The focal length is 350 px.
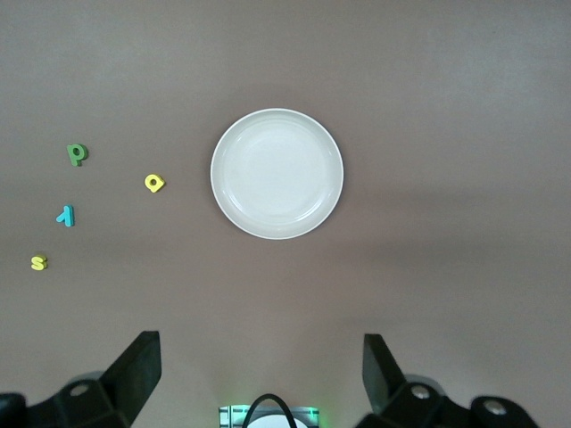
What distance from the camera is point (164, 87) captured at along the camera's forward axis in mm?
502

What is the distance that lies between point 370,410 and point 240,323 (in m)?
0.319

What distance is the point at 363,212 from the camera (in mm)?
559

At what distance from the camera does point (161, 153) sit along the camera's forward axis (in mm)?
530

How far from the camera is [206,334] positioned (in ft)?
2.049

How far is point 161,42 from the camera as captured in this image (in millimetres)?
484

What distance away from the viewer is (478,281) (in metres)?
0.594

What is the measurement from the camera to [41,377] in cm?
65.0

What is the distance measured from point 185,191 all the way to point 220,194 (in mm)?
63

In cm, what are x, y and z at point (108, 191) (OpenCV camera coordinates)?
(-28.6, -3.9, 54.7)

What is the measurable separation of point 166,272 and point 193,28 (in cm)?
38.2

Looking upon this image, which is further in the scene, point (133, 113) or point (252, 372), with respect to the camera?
point (252, 372)

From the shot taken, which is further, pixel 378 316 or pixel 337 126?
pixel 378 316

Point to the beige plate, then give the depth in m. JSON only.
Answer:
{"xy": [277, 173], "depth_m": 0.536}

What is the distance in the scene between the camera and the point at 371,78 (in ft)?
1.641

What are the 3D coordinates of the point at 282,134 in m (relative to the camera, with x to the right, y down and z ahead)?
(-0.008, -0.122, 0.518)

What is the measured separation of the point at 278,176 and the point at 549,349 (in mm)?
591

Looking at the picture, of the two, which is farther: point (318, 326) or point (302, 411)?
point (302, 411)
